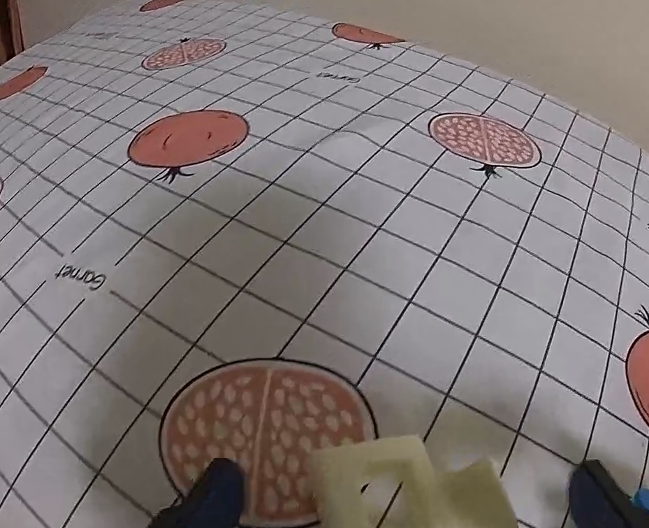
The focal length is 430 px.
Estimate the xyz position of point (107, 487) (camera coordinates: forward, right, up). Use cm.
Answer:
(10.8, -7.1, -6.4)

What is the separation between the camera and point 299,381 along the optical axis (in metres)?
0.133

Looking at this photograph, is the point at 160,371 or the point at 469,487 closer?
the point at 469,487

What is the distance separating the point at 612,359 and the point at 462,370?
0.222 ft

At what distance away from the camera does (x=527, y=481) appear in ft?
0.363

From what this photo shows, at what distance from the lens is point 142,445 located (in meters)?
0.118

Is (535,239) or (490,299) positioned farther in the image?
(535,239)

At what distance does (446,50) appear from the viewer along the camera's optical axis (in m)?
0.310

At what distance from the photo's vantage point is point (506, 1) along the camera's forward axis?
259 mm

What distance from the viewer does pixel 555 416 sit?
125 millimetres

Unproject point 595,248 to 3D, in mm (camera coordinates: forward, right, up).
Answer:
(179, 130, 12)

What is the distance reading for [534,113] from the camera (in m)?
0.260

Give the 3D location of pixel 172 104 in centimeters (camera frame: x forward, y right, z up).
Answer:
(24.6, -9.7, 10.2)

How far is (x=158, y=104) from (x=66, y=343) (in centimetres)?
16.6

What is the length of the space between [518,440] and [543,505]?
2.4cm

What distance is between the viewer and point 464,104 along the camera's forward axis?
0.840 feet

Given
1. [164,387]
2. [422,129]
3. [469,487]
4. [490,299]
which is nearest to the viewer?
[469,487]

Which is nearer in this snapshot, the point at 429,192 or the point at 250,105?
the point at 429,192

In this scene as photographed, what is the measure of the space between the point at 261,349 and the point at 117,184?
12.3cm

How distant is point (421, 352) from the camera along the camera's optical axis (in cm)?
14.1

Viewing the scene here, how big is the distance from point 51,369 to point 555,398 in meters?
0.185

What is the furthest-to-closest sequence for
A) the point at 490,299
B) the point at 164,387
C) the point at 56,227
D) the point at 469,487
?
the point at 56,227, the point at 490,299, the point at 164,387, the point at 469,487

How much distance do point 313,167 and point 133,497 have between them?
15.7 cm
